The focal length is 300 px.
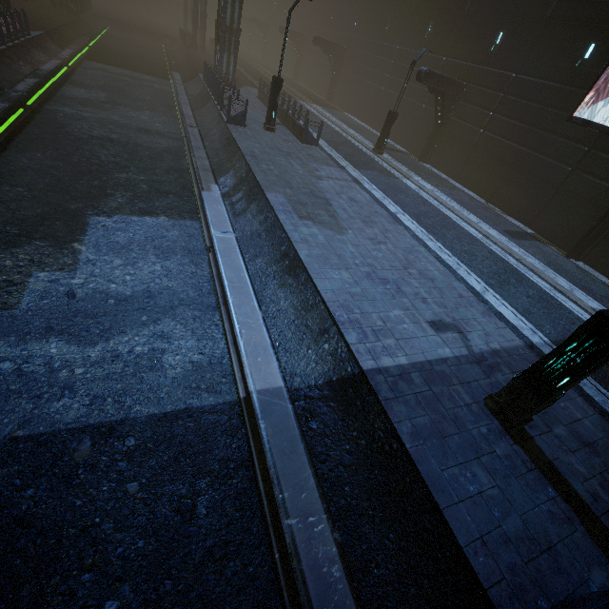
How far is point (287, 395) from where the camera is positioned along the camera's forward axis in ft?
17.1

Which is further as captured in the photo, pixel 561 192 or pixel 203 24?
pixel 203 24

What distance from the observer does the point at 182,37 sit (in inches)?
1503

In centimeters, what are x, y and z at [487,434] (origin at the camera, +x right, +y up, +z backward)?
(318, -225, -528)

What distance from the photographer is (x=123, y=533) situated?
3914 mm

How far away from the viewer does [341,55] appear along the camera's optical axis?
31.2 meters

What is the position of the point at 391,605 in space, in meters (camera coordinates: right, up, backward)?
(1.12, -3.87, -3.91)

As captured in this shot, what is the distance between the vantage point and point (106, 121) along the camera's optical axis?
47.6 ft

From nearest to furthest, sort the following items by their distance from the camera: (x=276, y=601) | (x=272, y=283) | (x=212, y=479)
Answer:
(x=276, y=601), (x=212, y=479), (x=272, y=283)

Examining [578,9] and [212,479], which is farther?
[578,9]

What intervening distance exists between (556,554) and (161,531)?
5283 mm

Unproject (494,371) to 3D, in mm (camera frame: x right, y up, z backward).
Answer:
(4116, -1454, -6602)

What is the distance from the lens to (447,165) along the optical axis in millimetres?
20969

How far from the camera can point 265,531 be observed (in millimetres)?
4328

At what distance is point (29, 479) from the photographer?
4.06 meters

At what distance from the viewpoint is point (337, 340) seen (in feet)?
20.7

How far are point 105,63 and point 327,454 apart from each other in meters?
32.3

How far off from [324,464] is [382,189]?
12.8 meters

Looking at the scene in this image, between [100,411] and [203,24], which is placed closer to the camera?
[100,411]

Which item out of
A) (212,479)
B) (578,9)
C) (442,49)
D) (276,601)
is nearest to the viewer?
(276,601)

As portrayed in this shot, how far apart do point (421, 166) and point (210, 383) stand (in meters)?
21.1

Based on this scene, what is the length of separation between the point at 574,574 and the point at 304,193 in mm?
11253

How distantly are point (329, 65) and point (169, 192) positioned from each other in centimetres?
3354
